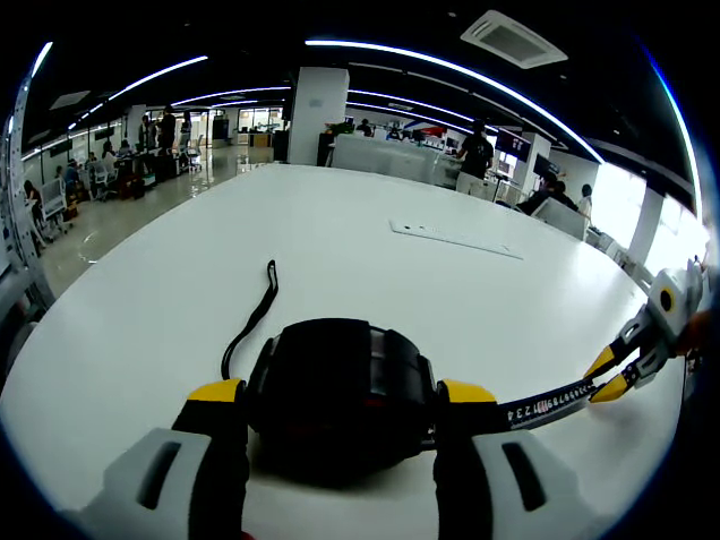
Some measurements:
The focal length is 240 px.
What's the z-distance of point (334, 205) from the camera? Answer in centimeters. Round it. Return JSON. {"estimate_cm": 47}
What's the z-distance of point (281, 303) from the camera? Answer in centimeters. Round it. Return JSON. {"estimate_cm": 21}
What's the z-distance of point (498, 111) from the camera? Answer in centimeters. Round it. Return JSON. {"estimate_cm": 411}
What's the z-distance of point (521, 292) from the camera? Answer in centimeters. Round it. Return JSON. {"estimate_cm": 30}
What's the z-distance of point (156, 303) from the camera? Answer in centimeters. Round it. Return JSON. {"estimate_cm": 17}
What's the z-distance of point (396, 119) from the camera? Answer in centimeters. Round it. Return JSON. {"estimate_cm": 524}
